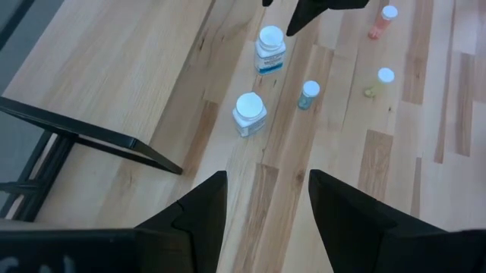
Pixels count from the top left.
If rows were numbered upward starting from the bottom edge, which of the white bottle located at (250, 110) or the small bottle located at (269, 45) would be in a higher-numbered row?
the small bottle
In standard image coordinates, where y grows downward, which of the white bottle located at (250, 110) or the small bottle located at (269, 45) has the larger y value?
the white bottle
